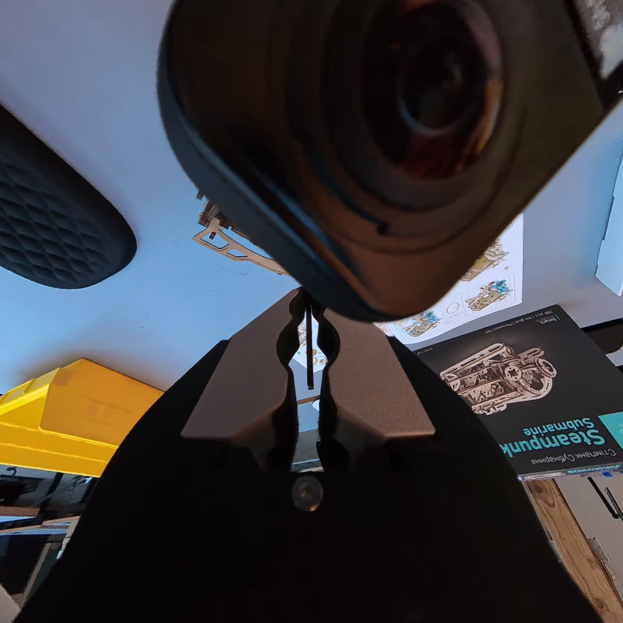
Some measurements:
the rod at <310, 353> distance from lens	14.4 cm
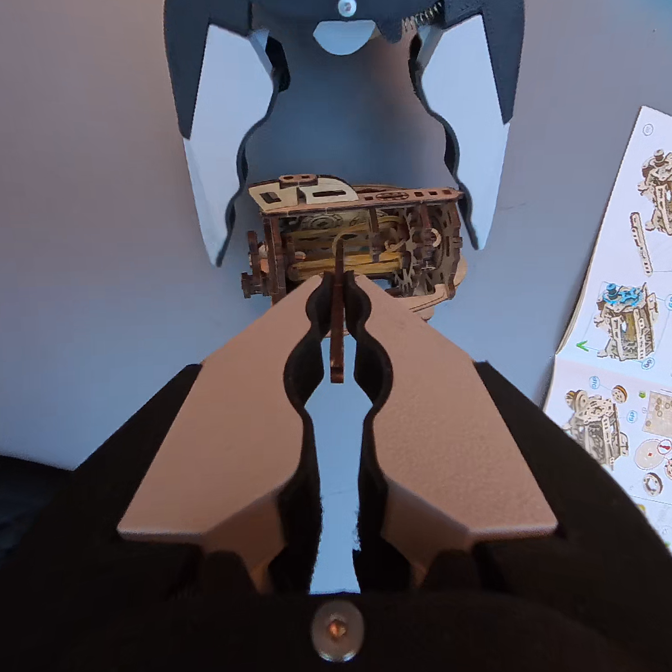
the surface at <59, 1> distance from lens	20.8 cm
